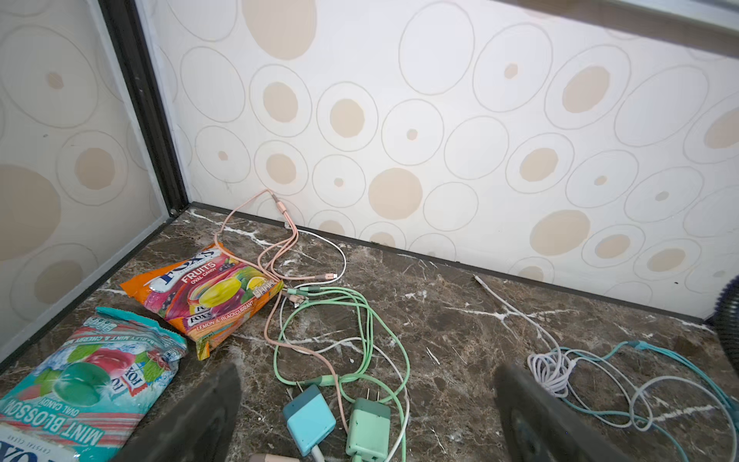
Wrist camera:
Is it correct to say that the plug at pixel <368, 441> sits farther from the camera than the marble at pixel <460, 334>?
no

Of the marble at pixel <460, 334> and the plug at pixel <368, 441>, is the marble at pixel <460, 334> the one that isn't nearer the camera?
yes

